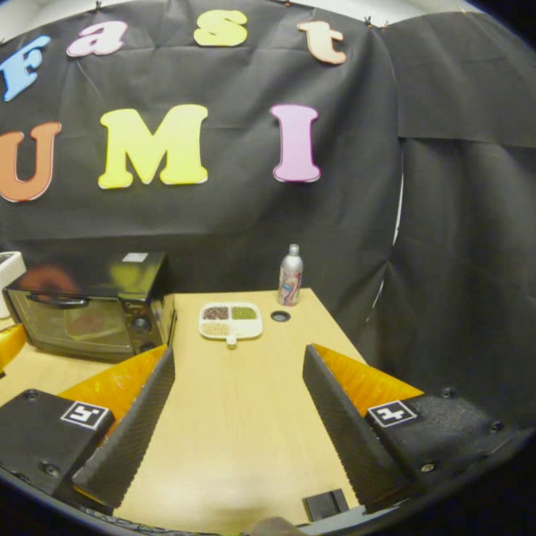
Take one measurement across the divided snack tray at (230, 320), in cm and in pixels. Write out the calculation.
True span ~ 15.7 cm
Edge pixels: (198, 324), (261, 324)
Span in pixels = 261 - 198 = 63 px
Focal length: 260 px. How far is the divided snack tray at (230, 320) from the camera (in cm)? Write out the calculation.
Depth = focal length * true span / span in pixels = 260 * 15.7 / 63 = 64.8 cm
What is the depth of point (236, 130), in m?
0.706
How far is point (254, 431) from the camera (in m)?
0.323
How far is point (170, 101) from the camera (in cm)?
65.7
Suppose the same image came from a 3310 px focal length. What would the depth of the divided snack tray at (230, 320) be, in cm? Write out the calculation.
Depth = focal length * true span / span in pixels = 3310 * 15.7 / 63 = 824.9 cm
